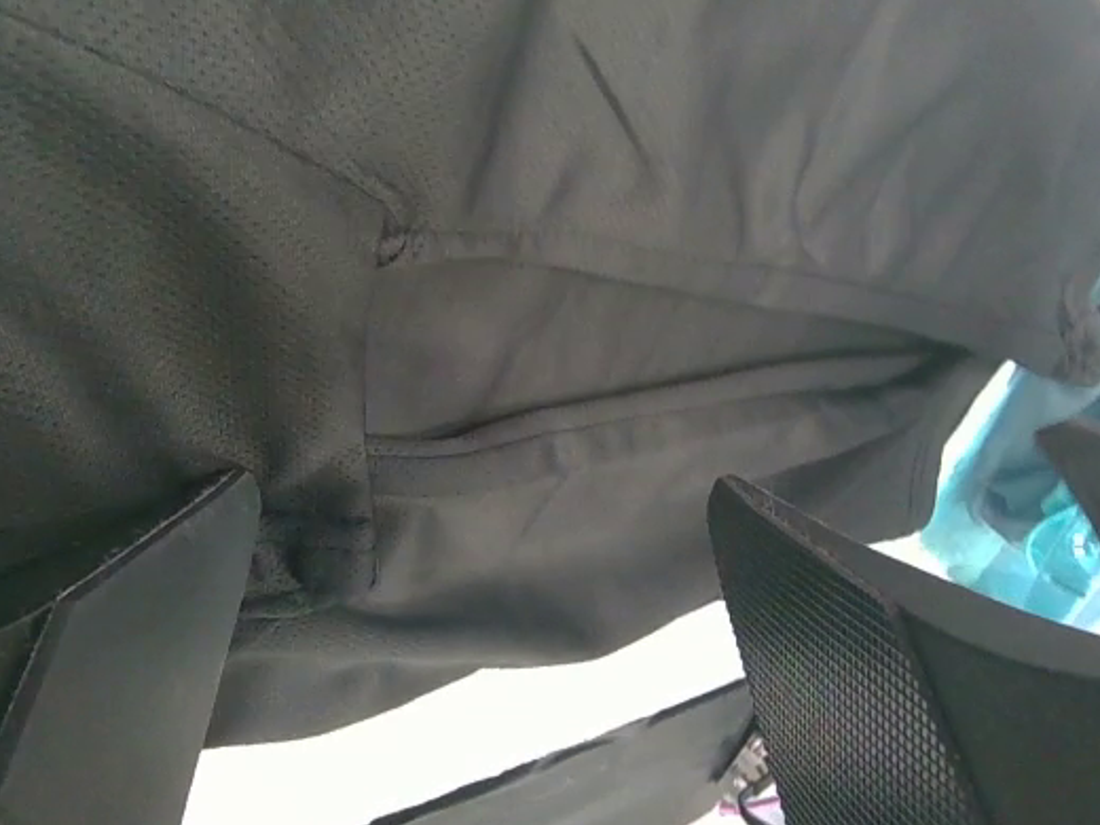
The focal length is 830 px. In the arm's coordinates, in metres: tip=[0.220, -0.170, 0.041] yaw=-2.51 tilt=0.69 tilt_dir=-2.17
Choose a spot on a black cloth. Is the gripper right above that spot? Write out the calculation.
Black cloth: at (487, 210)
Going straight down, the gripper lands at: (397, 416)
Error right in the image ≈ 0.020 m
Error up in the image ≈ 0.039 m
Image right, in the arm's axes = (cos(yaw), sin(yaw)) = (cos(-2.51), sin(-2.51)) = (-0.807, -0.590)
Image up, in the arm's axes = (-sin(yaw), cos(yaw)) = (0.590, -0.807)
Move = error right × image right + error up × image up = 0.020 × (-0.807, -0.590) + 0.039 × (0.590, -0.807) = (0.007, -0.043) m
Goal = tip + move = (0.220, -0.170) + (0.007, -0.043) = (0.227, -0.213) m
Length of the move = √(0.007² + (-0.043)²) = 0.044 m
Lined up (within 0.02 m)? 0.044 ≥ 0.02, so no
